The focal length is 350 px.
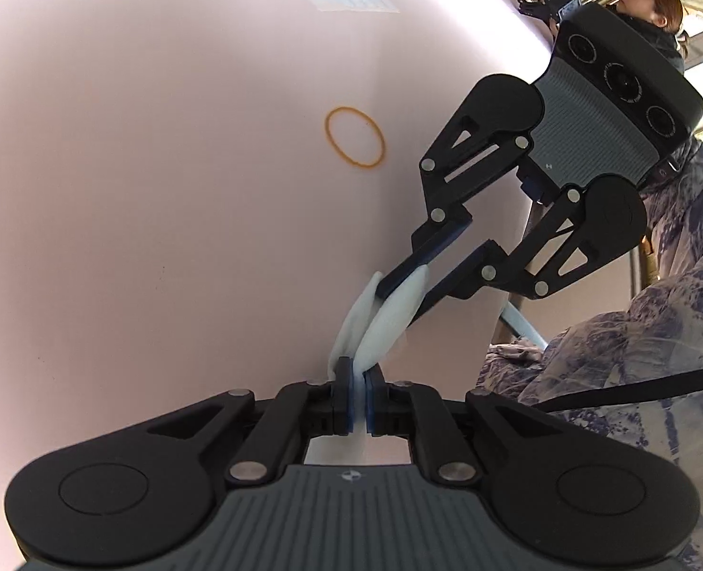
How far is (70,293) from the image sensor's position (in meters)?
0.11

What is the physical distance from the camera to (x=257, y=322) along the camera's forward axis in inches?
5.77

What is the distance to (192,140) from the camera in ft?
0.48

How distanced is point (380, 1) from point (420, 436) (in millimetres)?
371

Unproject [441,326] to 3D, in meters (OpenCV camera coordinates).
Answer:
(0.052, 0.024, 0.203)

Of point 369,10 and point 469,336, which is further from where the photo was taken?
point 369,10

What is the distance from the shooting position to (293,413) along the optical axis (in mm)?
87

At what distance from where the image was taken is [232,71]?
166mm

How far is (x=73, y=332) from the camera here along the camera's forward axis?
0.10 m

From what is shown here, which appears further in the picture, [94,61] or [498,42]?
[498,42]

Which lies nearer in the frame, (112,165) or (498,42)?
(112,165)

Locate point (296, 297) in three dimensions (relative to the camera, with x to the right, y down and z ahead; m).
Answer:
(-0.025, 0.005, 0.159)

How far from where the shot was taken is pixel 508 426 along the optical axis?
0.241 feet

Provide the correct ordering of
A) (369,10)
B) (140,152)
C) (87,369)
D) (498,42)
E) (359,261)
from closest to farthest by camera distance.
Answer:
(87,369) → (140,152) → (359,261) → (369,10) → (498,42)

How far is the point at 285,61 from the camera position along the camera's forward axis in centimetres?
18.8

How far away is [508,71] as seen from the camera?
1.281 feet

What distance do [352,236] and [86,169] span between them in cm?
13.5

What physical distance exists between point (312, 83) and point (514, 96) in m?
0.12

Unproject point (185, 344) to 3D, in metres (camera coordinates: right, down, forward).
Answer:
(-0.065, 0.023, 0.128)

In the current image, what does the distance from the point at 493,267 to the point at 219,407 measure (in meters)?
0.14

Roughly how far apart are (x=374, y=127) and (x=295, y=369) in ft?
0.51

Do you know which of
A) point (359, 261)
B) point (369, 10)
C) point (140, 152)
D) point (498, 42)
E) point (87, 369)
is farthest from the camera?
point (498, 42)

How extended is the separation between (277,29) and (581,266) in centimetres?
23.6
